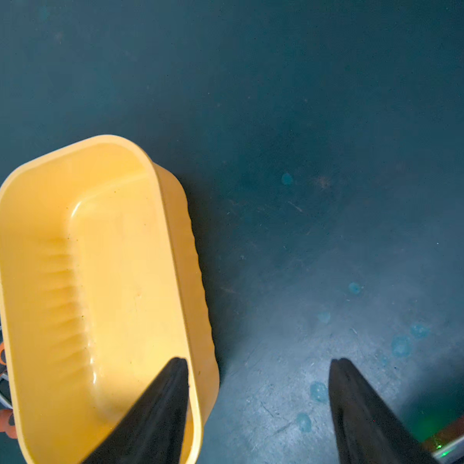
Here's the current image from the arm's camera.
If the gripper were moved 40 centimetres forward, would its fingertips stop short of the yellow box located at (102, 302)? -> no
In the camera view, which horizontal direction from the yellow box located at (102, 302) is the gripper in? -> right
